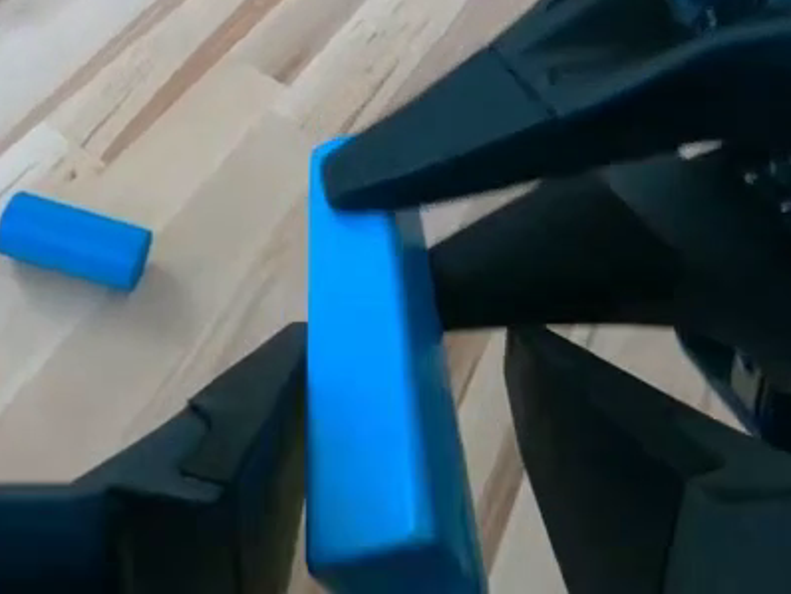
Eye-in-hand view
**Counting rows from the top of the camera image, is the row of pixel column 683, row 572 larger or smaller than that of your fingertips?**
Larger.

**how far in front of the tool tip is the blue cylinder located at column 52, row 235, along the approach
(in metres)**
0.174 m.

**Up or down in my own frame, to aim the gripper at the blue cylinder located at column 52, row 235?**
Down.

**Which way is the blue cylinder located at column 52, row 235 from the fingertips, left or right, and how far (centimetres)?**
14.8 cm left.

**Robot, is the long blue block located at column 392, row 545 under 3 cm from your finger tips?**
Nope.

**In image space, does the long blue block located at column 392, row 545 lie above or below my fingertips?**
Below.

